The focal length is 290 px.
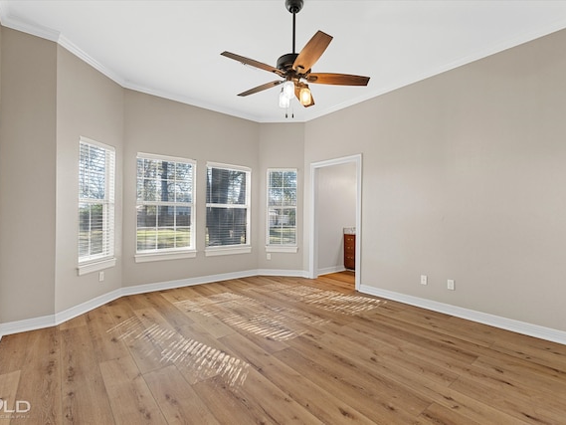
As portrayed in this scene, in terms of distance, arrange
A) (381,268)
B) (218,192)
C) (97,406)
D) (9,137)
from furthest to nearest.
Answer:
(218,192), (381,268), (9,137), (97,406)

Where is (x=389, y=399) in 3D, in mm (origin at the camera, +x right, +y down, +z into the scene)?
(729, 1281, 2014)

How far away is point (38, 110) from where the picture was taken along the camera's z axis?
309cm

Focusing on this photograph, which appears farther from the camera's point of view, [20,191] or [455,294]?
[455,294]

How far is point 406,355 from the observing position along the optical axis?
2.64 metres

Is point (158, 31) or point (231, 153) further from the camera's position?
point (231, 153)

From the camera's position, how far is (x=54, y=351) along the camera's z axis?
8.61 ft

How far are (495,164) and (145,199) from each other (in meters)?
4.76

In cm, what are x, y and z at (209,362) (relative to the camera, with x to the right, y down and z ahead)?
(-62, 127, 248)

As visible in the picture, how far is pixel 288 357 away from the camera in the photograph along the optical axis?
2582 mm

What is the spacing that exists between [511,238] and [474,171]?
2.80ft

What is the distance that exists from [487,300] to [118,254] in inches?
192

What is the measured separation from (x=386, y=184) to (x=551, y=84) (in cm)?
207

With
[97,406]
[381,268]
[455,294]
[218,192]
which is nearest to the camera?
[97,406]

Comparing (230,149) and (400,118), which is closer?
(400,118)

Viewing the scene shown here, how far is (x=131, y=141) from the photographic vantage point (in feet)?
14.5

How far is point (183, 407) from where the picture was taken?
190 cm

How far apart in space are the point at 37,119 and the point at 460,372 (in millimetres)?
4675

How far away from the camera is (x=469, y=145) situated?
11.7 ft

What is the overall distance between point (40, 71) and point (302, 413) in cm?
410

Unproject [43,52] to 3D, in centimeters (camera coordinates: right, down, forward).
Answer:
(-259, -173, 314)

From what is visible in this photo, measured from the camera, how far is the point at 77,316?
11.5ft

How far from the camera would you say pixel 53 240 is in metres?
3.17
